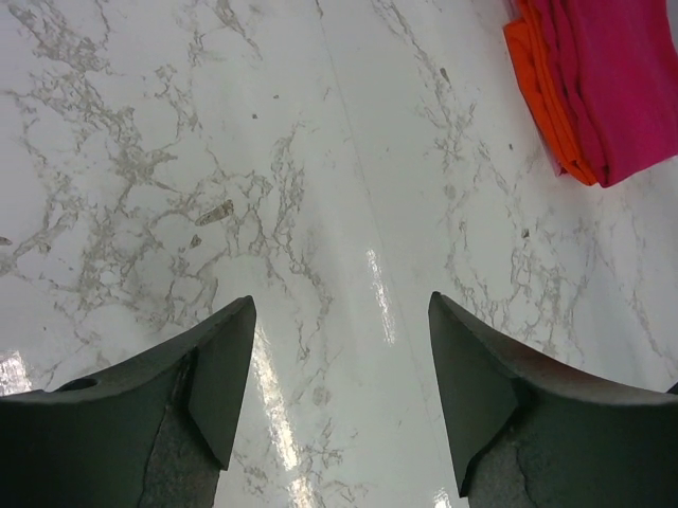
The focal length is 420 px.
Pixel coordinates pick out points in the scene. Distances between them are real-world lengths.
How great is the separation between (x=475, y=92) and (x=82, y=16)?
307mm

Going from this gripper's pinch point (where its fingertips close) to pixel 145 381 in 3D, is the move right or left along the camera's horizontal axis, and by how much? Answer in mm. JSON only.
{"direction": "left", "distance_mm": 35}

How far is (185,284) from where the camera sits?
240 millimetres

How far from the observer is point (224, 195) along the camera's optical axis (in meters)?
0.257

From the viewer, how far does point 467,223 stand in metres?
0.354

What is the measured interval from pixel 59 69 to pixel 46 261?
0.105m

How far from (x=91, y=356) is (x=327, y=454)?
15.4cm

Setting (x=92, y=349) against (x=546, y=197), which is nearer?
(x=92, y=349)

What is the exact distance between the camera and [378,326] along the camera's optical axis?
0.982ft

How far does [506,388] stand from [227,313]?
82mm

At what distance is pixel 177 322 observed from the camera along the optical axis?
0.773 ft

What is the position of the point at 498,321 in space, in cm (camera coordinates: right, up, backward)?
(13.3, -5.7, -35.8)

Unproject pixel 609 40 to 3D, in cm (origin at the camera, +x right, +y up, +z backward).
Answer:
(25.8, 21.0, -39.9)

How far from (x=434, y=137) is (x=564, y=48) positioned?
15.7 cm

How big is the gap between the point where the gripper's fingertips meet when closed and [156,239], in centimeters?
13.9

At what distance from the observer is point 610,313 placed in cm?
44.1

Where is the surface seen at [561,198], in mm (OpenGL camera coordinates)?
(223, 59, -423)

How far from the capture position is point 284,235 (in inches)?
10.76

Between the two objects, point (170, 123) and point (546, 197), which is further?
point (546, 197)

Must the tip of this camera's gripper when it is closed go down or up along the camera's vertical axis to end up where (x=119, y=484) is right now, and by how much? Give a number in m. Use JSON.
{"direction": "down", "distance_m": 0.018}

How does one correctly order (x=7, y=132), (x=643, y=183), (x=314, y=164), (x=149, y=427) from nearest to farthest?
(x=149, y=427)
(x=7, y=132)
(x=314, y=164)
(x=643, y=183)

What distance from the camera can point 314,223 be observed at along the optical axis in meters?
0.285

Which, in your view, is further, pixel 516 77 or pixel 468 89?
pixel 516 77

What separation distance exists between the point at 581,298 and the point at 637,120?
18.6 centimetres

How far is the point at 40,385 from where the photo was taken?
0.202 metres

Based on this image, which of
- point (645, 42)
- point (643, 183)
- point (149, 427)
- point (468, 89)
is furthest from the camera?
point (643, 183)

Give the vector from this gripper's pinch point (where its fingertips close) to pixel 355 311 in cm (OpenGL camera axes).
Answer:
(0.9, -2.1, -14.3)
